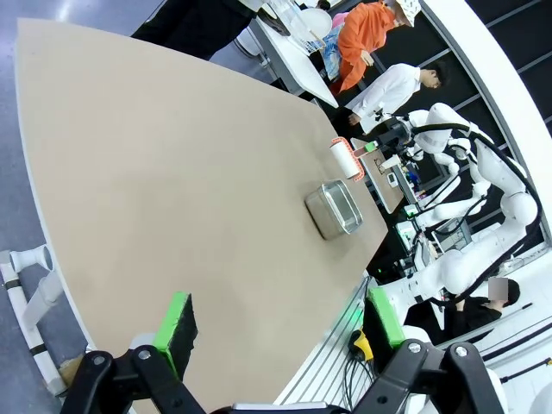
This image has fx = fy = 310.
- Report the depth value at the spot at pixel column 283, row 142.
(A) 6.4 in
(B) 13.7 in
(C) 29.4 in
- C
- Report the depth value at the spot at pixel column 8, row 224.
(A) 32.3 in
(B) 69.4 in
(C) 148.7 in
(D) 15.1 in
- A
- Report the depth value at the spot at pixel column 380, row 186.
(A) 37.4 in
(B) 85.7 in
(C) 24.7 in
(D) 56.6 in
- B
